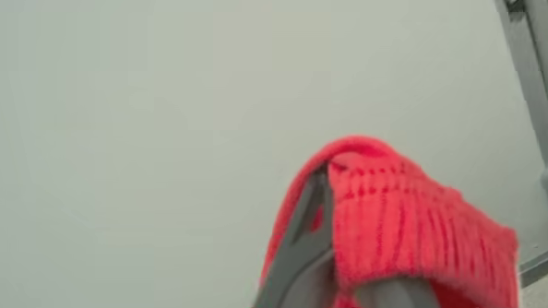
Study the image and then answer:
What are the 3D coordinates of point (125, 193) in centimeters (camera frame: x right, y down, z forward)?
(-17.5, 4.7, 56.7)

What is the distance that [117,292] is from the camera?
63.9cm

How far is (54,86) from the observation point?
50.2 cm

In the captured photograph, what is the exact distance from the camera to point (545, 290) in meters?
0.339

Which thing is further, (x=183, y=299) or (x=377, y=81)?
(x=183, y=299)

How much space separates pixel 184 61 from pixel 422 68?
266mm

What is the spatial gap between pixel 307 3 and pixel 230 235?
1.021 feet

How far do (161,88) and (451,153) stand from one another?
0.360 metres

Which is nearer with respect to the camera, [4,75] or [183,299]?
[4,75]

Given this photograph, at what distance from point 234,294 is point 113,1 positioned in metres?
0.410

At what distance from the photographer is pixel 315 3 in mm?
467

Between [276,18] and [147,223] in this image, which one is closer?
[276,18]

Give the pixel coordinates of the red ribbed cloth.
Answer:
(415,223)

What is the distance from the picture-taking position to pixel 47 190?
561mm

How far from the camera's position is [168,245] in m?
0.606

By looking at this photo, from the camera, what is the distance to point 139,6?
467mm

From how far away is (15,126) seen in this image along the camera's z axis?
522mm

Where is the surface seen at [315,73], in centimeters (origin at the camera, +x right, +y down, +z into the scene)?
(4.9, -9.2, 50.3)
